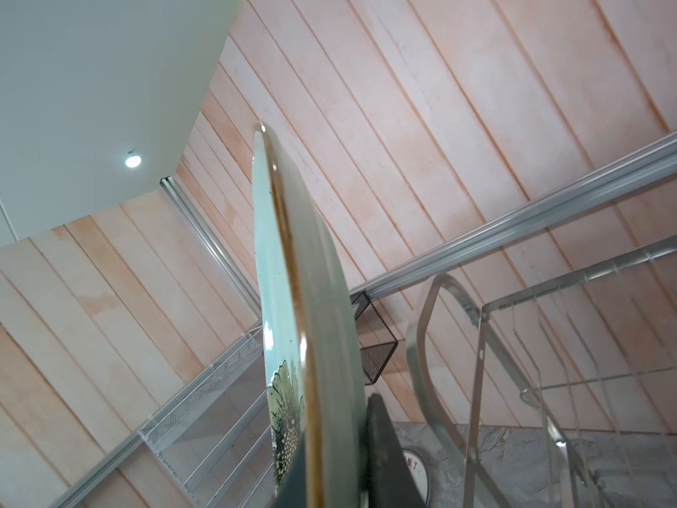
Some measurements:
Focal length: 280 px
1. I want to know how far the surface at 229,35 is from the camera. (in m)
0.570 m
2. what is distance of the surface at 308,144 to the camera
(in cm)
57.5 cm
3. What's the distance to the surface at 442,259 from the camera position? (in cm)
47.0 cm
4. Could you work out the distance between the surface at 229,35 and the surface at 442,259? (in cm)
58.4 cm
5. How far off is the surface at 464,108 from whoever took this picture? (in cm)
39.1 cm
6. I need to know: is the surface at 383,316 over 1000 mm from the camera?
No
